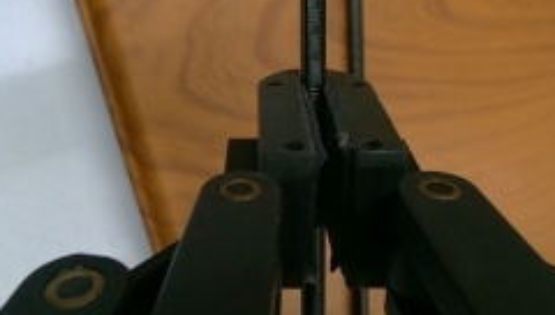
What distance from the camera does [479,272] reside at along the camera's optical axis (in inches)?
2.28

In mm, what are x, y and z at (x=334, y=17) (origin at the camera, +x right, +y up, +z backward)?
(21, 51, -180)

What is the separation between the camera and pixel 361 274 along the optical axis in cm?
8.5

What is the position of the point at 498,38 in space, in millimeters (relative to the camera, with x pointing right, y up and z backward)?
(90, 49, -201)

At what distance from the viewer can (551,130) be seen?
0.21m

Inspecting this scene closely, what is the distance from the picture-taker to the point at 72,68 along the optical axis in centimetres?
15.7

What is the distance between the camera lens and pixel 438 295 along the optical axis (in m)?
0.06

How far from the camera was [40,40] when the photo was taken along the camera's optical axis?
154 mm

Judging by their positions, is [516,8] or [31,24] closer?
[31,24]

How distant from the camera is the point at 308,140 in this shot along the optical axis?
0.258 feet

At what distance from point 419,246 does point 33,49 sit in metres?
0.14

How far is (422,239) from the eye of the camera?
2.58 inches

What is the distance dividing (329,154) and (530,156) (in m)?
0.15

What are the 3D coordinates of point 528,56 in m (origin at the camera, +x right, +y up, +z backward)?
(0.104, 0.042, -0.205)

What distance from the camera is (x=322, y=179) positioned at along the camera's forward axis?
88 mm

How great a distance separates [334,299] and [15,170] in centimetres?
11.3

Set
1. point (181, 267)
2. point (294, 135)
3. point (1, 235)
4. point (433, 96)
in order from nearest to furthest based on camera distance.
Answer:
point (181, 267) → point (294, 135) → point (1, 235) → point (433, 96)

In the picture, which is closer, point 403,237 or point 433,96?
point 403,237

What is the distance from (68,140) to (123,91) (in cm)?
2.3

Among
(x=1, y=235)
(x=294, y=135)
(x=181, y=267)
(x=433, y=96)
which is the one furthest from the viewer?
(x=433, y=96)

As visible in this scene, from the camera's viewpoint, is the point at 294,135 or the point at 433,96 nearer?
the point at 294,135

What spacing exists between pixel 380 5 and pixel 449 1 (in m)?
0.03
